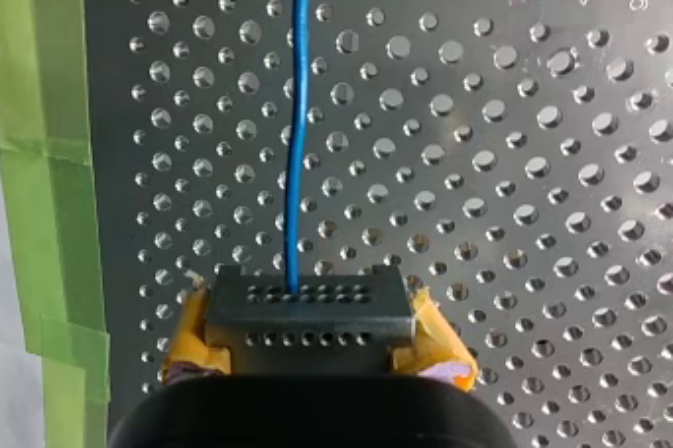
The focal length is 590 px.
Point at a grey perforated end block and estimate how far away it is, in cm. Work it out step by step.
Pixel: (325, 331)
Opposite edges: (207, 321), (412, 321)
Apparent size = 412 − 207 = 205 px
Physical size ≈ 3.8 cm
Depth = focal length × physical size / apparent size = 590 × 3.8 / 205 = 10.9 cm
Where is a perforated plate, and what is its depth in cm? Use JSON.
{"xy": [510, 140], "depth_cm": 23.7}
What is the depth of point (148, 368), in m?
0.320
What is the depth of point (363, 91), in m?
0.239
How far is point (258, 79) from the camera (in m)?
0.247
